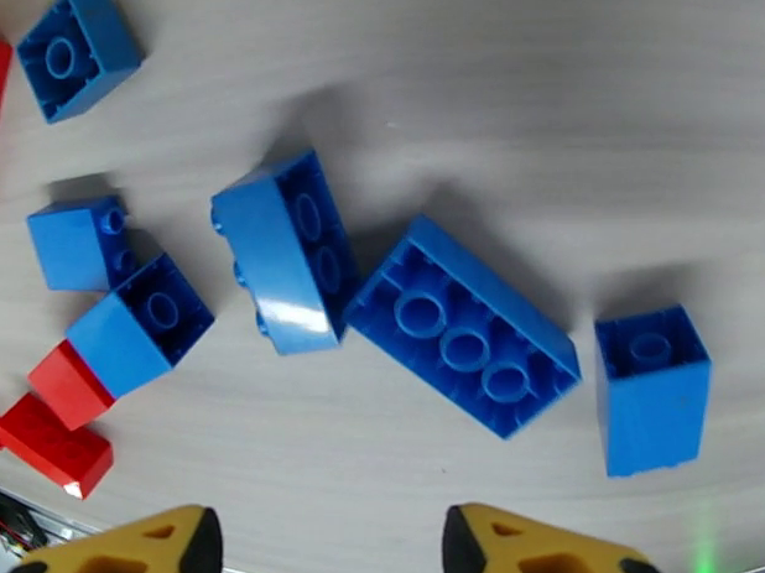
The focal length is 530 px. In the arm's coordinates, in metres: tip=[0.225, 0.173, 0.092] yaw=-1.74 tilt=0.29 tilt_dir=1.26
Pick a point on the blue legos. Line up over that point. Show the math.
Blue legos: at (463, 326)
Going straight down, the gripper lands at: (409, 362)
Error right in the picture ≈ 0.014 m
Error up in the picture ≈ 0.015 m
Picture right, in the arm's axes = (cos(yaw), sin(yaw)) = (cos(-1.74), sin(-1.74)) = (-0.168, -0.986)
Picture up, in the arm's axes = (-sin(yaw), cos(yaw)) = (0.986, -0.168)
Move = error right × picture right + error up × picture up = 0.014 × (-0.168, -0.986) + 0.015 × (0.986, -0.168) = (0.012, -0.016) m
Goal = tip + move = (0.225, 0.173) + (0.012, -0.016) = (0.237, 0.157) m
Length of the move = √(0.012² + (-0.016)²) = 0.02000 m
Lined up to begin with (within 0.02 m)? 0.02000 ≥ 0.02, so no
